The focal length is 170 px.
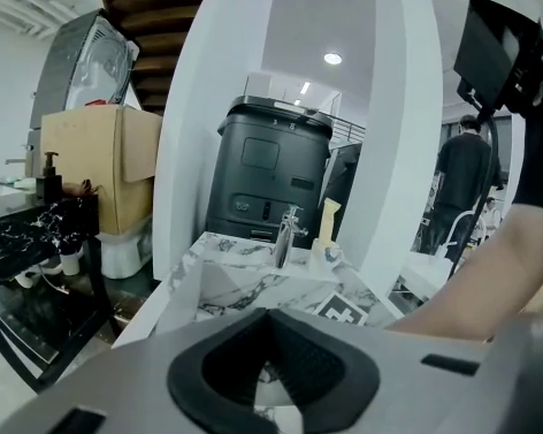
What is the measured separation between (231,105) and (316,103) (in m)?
6.308

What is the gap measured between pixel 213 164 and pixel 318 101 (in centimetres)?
608.8

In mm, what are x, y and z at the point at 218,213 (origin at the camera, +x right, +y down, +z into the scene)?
(-256, -18, 808)

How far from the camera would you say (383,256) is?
1.859ft

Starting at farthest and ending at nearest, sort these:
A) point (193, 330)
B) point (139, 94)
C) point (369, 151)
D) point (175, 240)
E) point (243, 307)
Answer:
1. point (139, 94)
2. point (175, 240)
3. point (369, 151)
4. point (243, 307)
5. point (193, 330)

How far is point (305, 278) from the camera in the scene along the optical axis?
438mm

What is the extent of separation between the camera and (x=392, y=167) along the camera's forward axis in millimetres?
498

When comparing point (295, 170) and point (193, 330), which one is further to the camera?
point (295, 170)

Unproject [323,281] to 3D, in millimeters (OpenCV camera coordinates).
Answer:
(143, 174, 441)

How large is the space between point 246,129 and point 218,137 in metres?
0.538

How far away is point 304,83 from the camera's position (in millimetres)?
5181

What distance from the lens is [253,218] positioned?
80.6cm

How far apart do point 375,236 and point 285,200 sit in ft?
1.373

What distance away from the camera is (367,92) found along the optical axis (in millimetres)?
4866

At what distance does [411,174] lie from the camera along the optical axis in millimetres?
502

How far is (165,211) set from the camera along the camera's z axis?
2.245ft

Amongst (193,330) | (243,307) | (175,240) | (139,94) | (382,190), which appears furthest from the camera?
(139,94)

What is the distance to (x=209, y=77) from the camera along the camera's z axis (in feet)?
2.371

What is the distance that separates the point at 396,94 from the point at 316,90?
6.341 meters

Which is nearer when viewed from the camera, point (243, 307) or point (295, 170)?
point (243, 307)

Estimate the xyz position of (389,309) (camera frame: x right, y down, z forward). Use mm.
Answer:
(236, 180, 280)

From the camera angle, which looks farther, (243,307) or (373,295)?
(243,307)

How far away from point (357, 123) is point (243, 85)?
5634 mm
